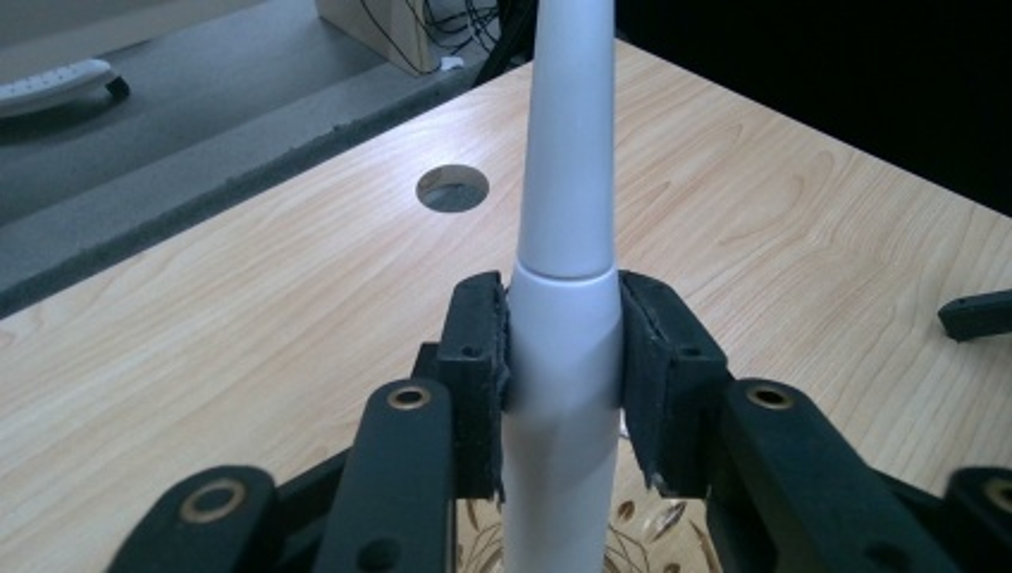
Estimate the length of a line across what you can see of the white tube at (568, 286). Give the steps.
Actual size ≈ 1.8 cm
Edges: (512, 284), (617, 288)
Apparent size = √((617 − 512)² + (288 − 284)²) = 105 px
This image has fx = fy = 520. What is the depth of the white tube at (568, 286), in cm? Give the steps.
Depth = focal length × actual size / apparent size = 520 × 1.8 / 105 = 8.9 cm
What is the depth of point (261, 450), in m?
0.241
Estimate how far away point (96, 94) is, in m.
1.516
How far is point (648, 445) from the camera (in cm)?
8.2
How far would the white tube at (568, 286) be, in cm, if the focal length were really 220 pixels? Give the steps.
Depth = focal length × actual size / apparent size = 220 × 1.8 / 105 = 3.8 cm
